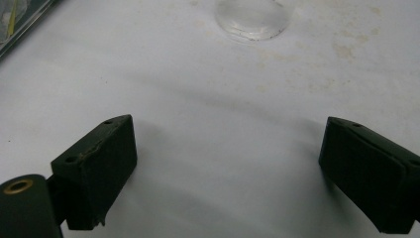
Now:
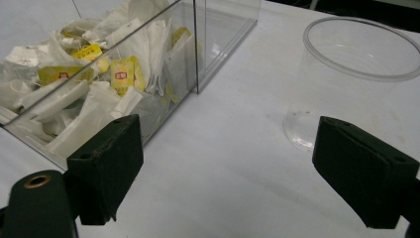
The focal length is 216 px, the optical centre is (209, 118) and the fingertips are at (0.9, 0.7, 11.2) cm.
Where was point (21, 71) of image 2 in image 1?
out of view
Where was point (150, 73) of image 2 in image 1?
out of view
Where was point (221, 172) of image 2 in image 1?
[122, 85]
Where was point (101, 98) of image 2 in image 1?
out of view
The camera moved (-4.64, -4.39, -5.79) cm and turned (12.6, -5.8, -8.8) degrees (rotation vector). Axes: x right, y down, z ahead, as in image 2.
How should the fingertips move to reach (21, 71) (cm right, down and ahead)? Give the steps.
In image 1: out of view, so can't triangulate
Depth ≈ 16.6 cm
Right of the camera ≈ -14.6 cm
Down from the camera ≈ -3.6 cm
From the fingertips = (right, down, depth) - fingertips = (-14.6, -3.6, 16.6) - (0.9, 0.7, 11.2) = (-15.5, -4.3, 5.4) cm
Would closing now pinch that exact spot? no
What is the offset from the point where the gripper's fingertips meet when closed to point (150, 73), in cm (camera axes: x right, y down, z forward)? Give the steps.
In image 1: out of view, so can't triangulate
Depth ≈ 17.9 cm
Right of the camera = (x - centre x) · depth / focal length = (150 - 209) · 17.9 / 216 = -4.9 cm
Down from the camera = (y - centre y) · depth / focal length = (73 - 118) · 17.9 / 216 = -3.7 cm
From the fingertips = (right, down, depth) - fingertips = (-4.9, -3.7, 17.9) - (0.9, 0.7, 11.2) = (-5.8, -4.4, 6.7) cm
Would closing now pinch that exact spot? no
